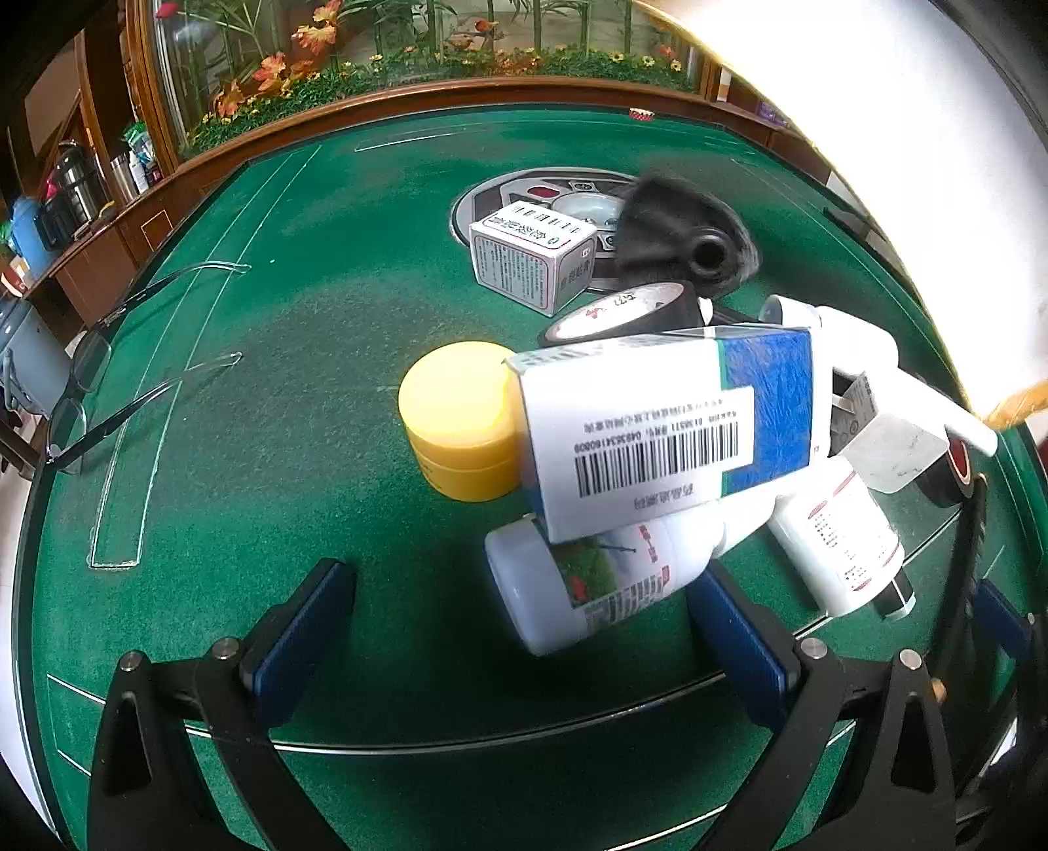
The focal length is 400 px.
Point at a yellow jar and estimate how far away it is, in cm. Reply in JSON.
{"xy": [459, 418], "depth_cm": 10.6}
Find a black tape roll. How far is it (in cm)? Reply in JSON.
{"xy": [623, 313], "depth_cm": 12.1}
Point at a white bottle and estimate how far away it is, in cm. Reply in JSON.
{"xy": [590, 590], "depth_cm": 8.1}
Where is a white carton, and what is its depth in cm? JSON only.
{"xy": [531, 258], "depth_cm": 15.4}
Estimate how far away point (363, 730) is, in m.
0.088
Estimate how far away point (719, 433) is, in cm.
7.5
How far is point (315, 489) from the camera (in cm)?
13.0
